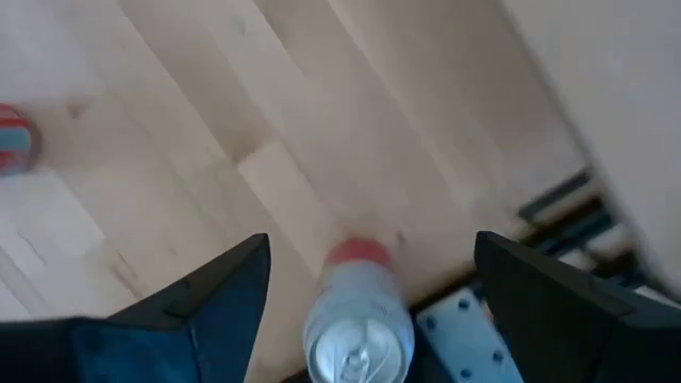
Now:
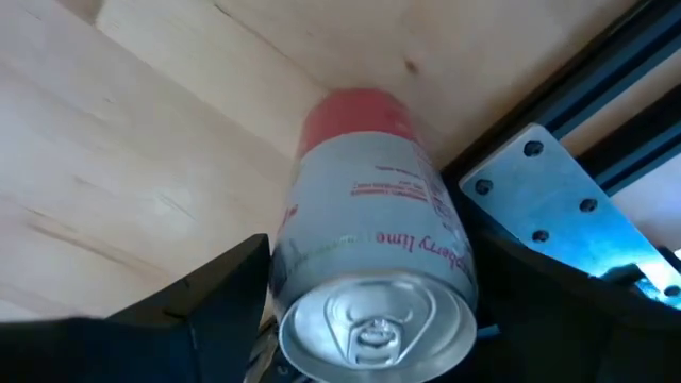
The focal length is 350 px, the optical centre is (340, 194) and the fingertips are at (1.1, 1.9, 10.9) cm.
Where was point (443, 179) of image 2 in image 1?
[409, 310]
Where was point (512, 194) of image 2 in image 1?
[448, 333]
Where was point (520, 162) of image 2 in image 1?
[455, 312]
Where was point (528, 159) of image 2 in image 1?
[460, 311]
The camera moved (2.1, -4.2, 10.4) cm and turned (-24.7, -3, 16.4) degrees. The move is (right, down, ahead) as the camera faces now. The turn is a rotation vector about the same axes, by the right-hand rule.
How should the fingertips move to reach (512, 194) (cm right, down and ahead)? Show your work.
Same point in image 1: (448, 333)
Lens distortion: small
Corrected for the turn = (448, 333) rotated by (24.7, 3, -16.4) degrees = (475, 142)
Parallax in y = 142 − 194 = -52 px
Pixels from centre = 142 − 194 = -52 px
Depth = (focal length × move down − pixels from centre × move ahead) / parallax = (350 × (-4.2) − (-52) × 10.4) / (-52) = (-1470 − (-540.8)) / (-52) = -929.2 / (-52) = 17.9 cm
Right of the camera = (x − centre x) × depth / focal length = (512 − 340) × 17.9 / 350 = 8.8 cm
Down from the camera = (y − centre y) × depth / focal length = (194 − 194) × 17.9 / 350 = 0.0 cm
From the fingertips = (right, down, depth) − fingertips = (8.8, 0.0, 17.9) − (1.1, 1.9, 10.9) = (7.7, -1.9, 7.0) cm
Between the fingers? no
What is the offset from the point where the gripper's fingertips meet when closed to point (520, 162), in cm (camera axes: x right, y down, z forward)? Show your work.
Same point in image 1: (455, 312)
Lens distortion: small
Corrected for the turn = (455, 312) rotated by (24.7, 3, -16.4) degrees = (479, 120)
Parallax in y = 120 − 162 = -42 px
Pixels from centre = 120 − 194 = -74 px
Depth = (focal length × move down − pixels from centre × move ahead) / parallax = (350 × (-4.2) − (-74) × 10.4) / (-42) = (-1470 − (-769.6)) / (-42) = -700.4 / (-42) = 16.7 cm
Right of the camera = (x − centre x) × depth / focal length = (520 − 340) × 16.7 / 350 = 8.6 cm
Down from the camera = (y − centre y) × depth / focal length = (162 − 194) × 16.7 / 350 = -1.5 cm
From the fingertips = (right, down, depth) − fingertips = (8.6, -1.5, 16.7) − (1.1, 1.9, 10.9) = (7.5, -3.4, 5.8) cm
Between the fingers? no
